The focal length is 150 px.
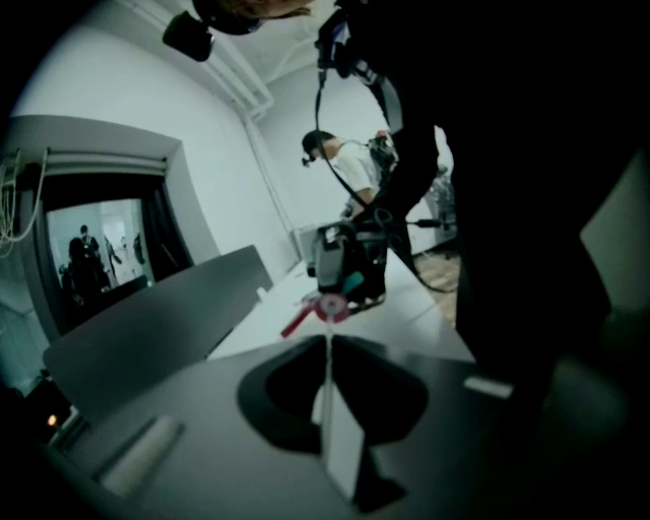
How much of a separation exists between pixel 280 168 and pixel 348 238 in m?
1.886

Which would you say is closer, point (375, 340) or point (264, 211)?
point (375, 340)

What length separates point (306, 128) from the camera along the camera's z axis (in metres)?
1.451

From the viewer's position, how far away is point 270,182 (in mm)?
1476

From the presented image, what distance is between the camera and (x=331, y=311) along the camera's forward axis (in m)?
0.131

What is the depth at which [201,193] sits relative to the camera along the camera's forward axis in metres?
0.640

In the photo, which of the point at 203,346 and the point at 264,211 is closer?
the point at 203,346

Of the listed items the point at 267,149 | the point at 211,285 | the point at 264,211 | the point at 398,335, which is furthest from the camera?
the point at 267,149

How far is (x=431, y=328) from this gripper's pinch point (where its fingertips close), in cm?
19.1

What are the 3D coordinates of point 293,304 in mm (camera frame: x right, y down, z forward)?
(-115, 143, 496)

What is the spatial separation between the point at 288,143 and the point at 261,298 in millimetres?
1824

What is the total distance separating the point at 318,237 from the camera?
0.213m

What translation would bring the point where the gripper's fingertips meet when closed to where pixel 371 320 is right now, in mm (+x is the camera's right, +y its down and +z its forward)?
(79, 63, 174)

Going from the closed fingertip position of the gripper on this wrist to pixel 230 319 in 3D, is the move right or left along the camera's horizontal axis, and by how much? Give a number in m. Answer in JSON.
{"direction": "left", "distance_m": 0.330}

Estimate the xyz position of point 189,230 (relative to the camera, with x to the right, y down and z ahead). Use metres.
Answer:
(-0.761, -0.175, 0.669)

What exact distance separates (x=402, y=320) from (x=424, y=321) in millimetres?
38

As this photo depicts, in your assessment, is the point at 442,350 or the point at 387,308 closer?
the point at 442,350

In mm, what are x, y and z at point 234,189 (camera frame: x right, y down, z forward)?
(-664, -517, 934)

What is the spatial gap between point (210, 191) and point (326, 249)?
0.945 meters

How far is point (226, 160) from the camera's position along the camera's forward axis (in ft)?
2.994

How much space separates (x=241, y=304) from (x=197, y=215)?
55.2cm

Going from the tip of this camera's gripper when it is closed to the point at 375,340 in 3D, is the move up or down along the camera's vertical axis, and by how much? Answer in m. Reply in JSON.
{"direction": "down", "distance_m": 0.079}

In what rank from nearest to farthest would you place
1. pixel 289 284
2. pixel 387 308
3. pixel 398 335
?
1. pixel 398 335
2. pixel 387 308
3. pixel 289 284

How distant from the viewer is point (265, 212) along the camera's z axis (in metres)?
1.295

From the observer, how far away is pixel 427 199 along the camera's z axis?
1852 millimetres

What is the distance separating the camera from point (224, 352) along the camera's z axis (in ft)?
1.102

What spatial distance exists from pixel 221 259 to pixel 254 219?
71.0cm
